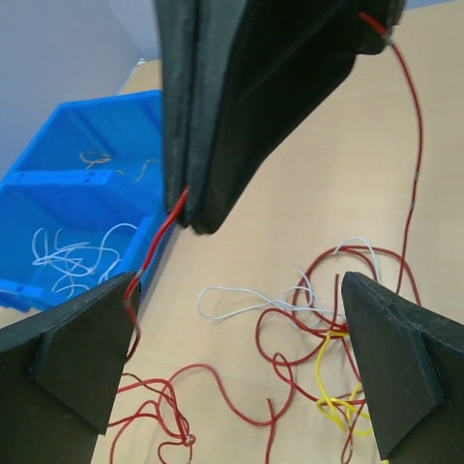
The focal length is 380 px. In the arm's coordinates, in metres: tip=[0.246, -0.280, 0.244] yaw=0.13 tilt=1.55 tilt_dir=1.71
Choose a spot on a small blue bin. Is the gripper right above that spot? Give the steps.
Small blue bin: pixel (69, 197)
Spot straight below the gripper: (348, 410)
Error right in the image: about -0.301 m
Error up in the image: about 0.257 m
Image right, in the arm's axes = (cos(yaw), sin(yaw)) = (cos(0.13), sin(0.13)) = (0.992, 0.130)
Image up, in the arm's axes = (-sin(yaw), cos(yaw)) = (-0.130, 0.992)
Move = error right * image right + error up * image up = -0.301 * (0.992, 0.130) + 0.257 * (-0.130, 0.992) = (-0.332, 0.216) m
Goal = tip + move = (0.246, -0.280) + (-0.332, 0.216) = (-0.086, -0.064) m
Distance to move = sqrt((-0.332)^2 + 0.216^2) = 0.396 m
Lined up (within 0.02 m)? 0.396 >= 0.02, so no
